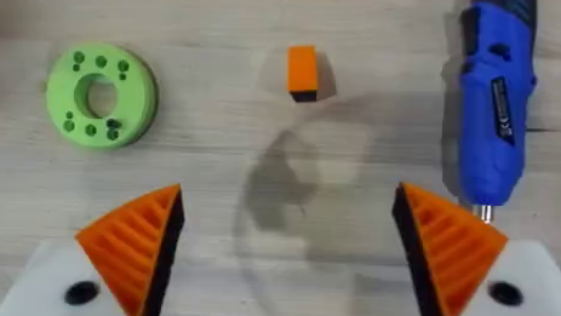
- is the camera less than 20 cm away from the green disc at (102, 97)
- Nope.
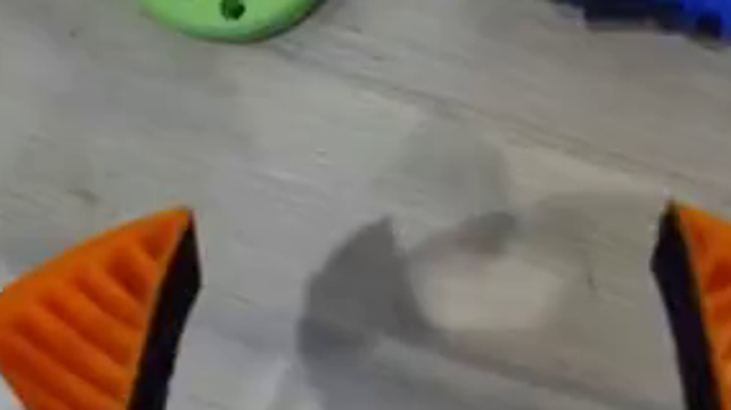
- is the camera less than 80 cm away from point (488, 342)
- Yep.
